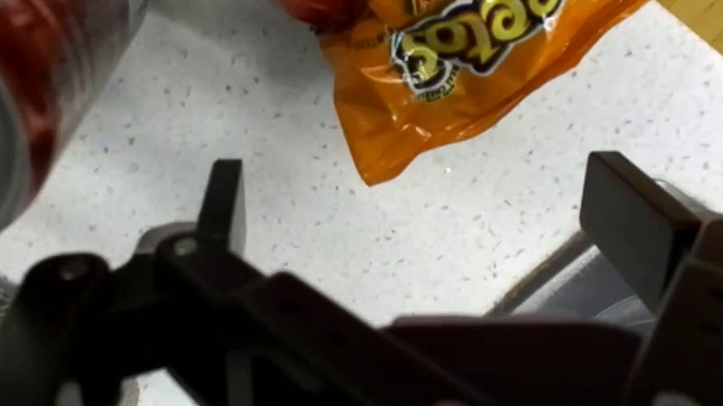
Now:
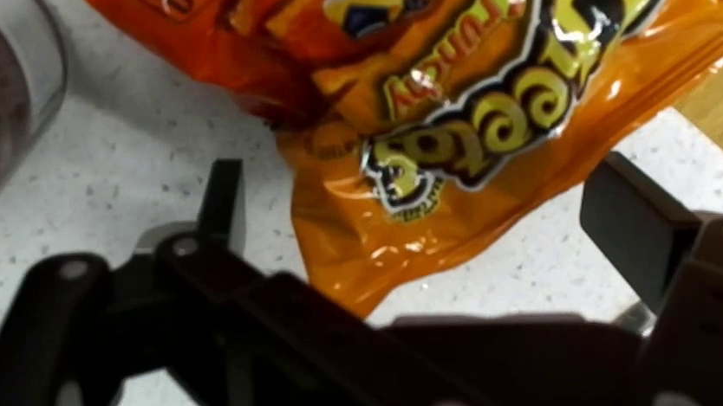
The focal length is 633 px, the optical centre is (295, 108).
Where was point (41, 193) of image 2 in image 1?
[128, 94]
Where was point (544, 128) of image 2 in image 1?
[541, 17]
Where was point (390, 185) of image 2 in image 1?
[415, 72]
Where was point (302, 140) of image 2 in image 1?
[342, 38]
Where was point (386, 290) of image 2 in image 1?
[412, 157]
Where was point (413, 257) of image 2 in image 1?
[435, 132]
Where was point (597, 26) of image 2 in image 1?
out of view
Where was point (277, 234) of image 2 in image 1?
[322, 126]
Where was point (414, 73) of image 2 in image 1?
out of view
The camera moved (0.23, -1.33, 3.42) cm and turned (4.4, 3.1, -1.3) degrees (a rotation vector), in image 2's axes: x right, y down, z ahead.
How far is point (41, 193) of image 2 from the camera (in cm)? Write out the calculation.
In image 1: (128, 94)
Lens distortion: small
Without the rotation = (128, 94) rotated by (-4.4, -3.1, 1.3) degrees = (90, 139)
Shift in y = 139 - 193 = -54 px
Pixels from centre = 139 - 108 = 31 px
Depth = (focal length · move down - pixels from centre · move ahead) / shift = (633 · (-1.33) - 31 · 3.42) / (-54) = (-841.89 - 106.02) / (-54) = -947.91 / (-54) = 17.6 cm
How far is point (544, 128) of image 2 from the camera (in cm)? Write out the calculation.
In image 1: (541, 17)
Lens distortion: small
Without the rotation = (541, 17) rotated by (-4.4, -3.1, 1.3) degrees = (502, 72)
Shift in y = 72 - 128 = -56 px
Pixels from centre = 72 - 108 = -36 px
Depth = (focal length · move down - pixels from centre · move ahead) / shift = (633 · (-1.33) - (-36) · 3.42) / (-56) = (-841.89 - (-123.12)) / (-56) = -718.77 / (-56) = 12.8 cm
